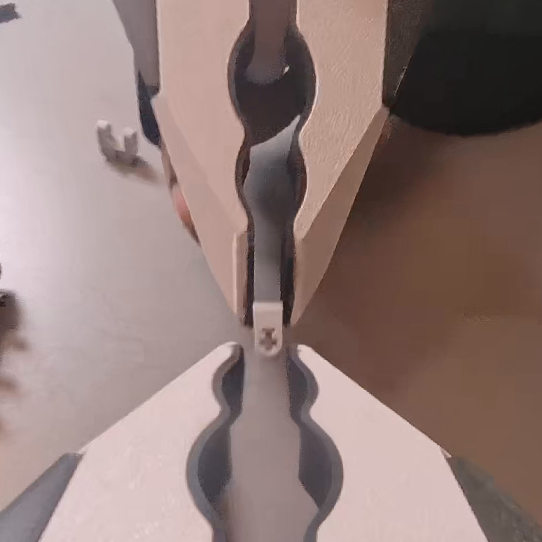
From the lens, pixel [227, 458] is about 10.9 cm away.
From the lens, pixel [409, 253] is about 26.2 cm away.
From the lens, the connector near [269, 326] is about 15.6 cm away.
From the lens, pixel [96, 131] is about 26.8 cm away.
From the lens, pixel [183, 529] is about 7.5 cm away.
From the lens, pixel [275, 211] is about 26.9 cm away.
